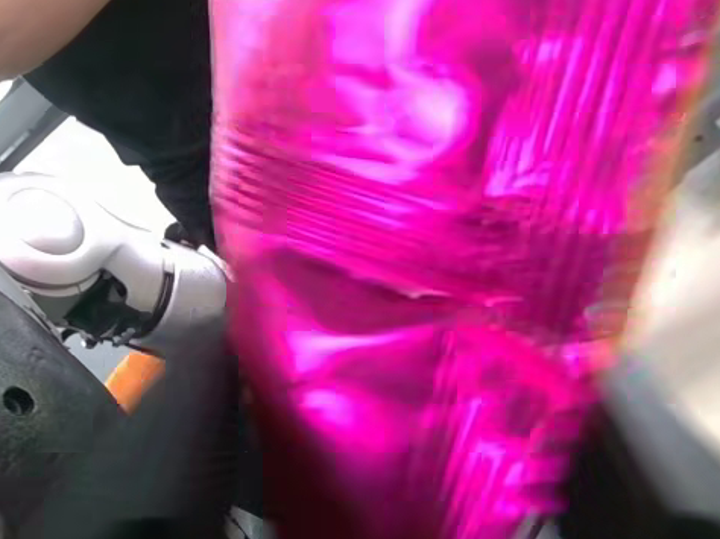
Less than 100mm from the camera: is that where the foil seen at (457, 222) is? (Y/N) Y.
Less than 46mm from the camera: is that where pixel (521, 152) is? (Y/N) N.
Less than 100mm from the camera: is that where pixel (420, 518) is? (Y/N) Y.
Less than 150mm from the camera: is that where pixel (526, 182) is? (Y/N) Y.
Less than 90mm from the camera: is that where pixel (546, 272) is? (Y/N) Y.
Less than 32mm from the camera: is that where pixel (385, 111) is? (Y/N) N.
